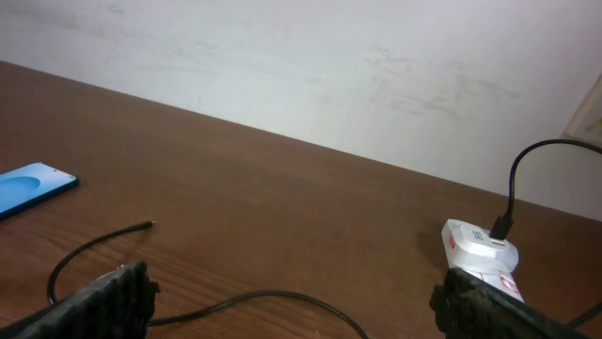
Query: How far do I need to slide sideways to line up with the phone, in cm?
Result: 32.3 cm to the left.
Query: How far does the arm still need to advance before the fingertips are even with the phone, in cm?
Result: 25.5 cm.
